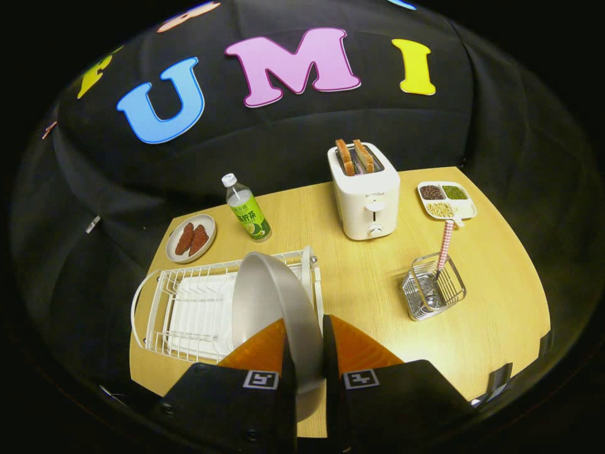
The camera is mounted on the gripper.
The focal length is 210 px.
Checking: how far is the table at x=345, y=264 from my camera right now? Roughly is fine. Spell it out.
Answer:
Forty-three centimetres.
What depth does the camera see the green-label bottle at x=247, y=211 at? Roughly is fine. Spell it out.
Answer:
Forty-five centimetres.
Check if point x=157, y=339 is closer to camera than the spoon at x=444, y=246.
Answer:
No.
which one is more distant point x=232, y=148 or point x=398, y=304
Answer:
Point x=232, y=148.
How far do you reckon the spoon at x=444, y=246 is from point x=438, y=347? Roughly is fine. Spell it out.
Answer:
Twenty-one centimetres.
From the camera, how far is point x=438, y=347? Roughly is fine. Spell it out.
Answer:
Twenty-four centimetres.
